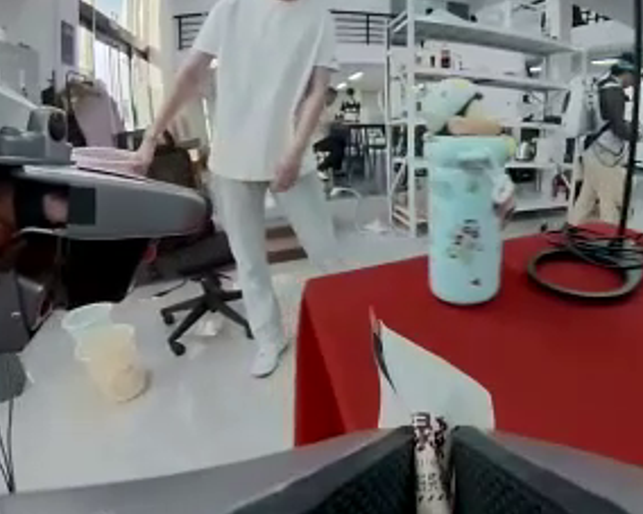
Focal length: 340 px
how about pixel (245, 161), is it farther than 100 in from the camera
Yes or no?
No.
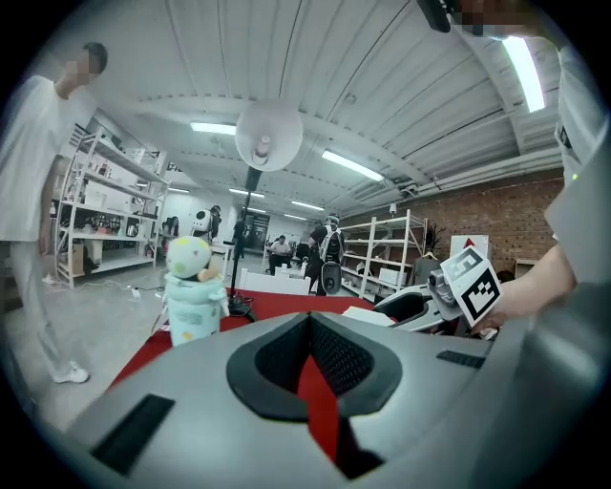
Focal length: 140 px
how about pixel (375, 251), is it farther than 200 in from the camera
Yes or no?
No.
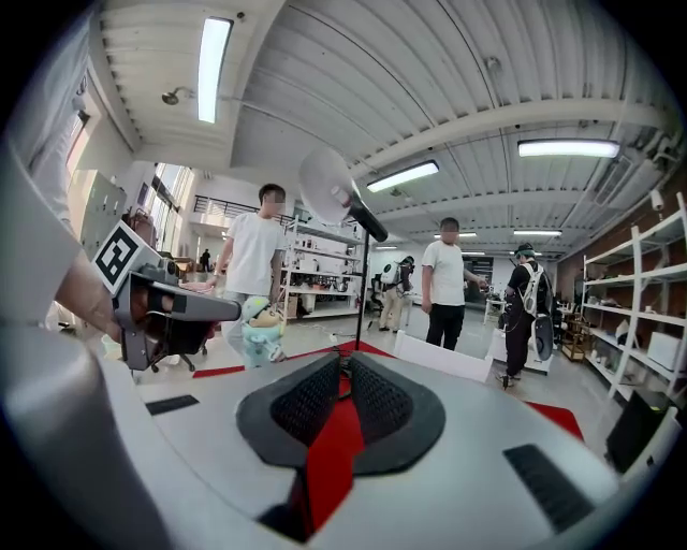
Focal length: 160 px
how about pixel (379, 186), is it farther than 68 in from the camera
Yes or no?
Yes.
